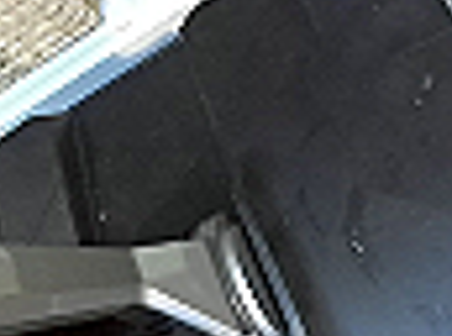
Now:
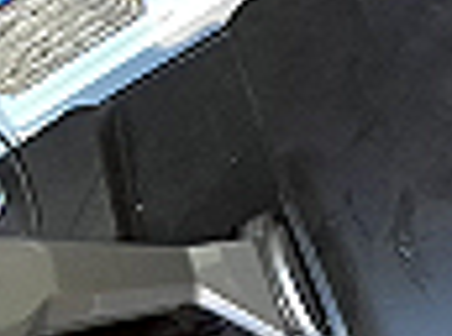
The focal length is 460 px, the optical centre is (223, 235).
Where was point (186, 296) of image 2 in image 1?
[132, 296]
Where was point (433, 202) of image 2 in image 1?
[382, 197]
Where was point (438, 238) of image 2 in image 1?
[388, 232]
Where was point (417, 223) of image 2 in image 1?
[367, 218]
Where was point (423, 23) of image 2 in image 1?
[365, 25]
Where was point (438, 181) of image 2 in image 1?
[386, 176]
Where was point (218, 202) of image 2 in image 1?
[176, 206]
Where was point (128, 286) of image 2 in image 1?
[64, 286]
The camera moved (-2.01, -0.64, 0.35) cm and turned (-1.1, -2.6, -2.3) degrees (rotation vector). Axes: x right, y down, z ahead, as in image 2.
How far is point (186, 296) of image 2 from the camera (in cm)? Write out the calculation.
In image 1: (132, 296)
Lens distortion: small
With the camera's turn undone = (132, 296) rotated by (1.1, 2.6, 2.3) degrees = (152, 283)
Disparity in x = 152 - 186 = -34 px
Pixels from centre = 152 - 223 = -71 px
Depth = (focal length × move right - pixels from centre × move ahead) / disparity = (460 × (-2.01) - (-71) × 0.35) / (-34) = (-924.6 - (-24.85)) / (-34) = -899.75 / (-34) = 26.5 cm
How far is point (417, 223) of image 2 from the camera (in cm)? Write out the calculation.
In image 1: (367, 218)
Lens distortion: small
With the camera's turn undone = (367, 218) rotated by (1.1, 2.6, 2.3) degrees = (391, 215)
Disparity in x = 391 - 417 = -26 px
Pixels from centre = 391 - 223 = 168 px
Depth = (focal length × move right - pixels from centre × move ahead) / disparity = (460 × (-2.01) - 168 × 0.35) / (-26) = (-924.6 - 58.8) / (-26) = -983.4 / (-26) = 37.8 cm
